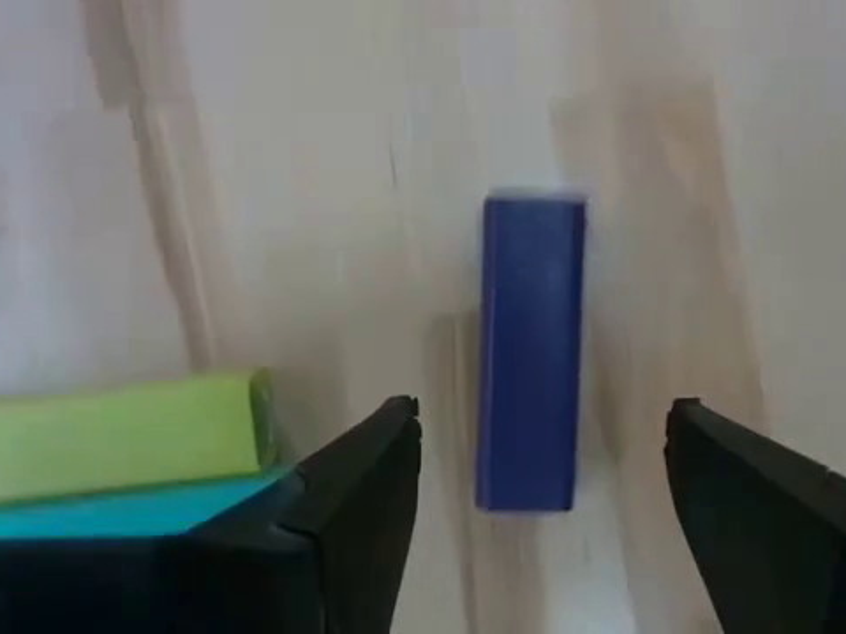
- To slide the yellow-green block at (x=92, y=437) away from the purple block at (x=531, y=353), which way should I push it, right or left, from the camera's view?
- left
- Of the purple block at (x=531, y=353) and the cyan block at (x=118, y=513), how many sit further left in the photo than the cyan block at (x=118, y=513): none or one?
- none
